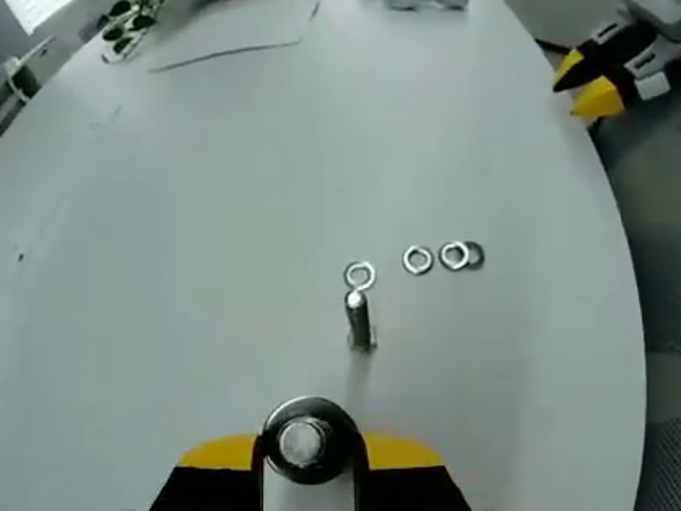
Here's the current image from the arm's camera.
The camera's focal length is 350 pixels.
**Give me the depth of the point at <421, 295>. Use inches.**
7.8 in

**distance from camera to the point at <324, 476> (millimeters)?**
106 mm

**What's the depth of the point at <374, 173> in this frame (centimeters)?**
24.9 cm

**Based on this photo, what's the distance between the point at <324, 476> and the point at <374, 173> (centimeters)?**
20.2 cm

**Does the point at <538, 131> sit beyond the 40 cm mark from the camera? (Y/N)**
N

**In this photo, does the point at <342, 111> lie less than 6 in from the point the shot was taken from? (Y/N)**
N

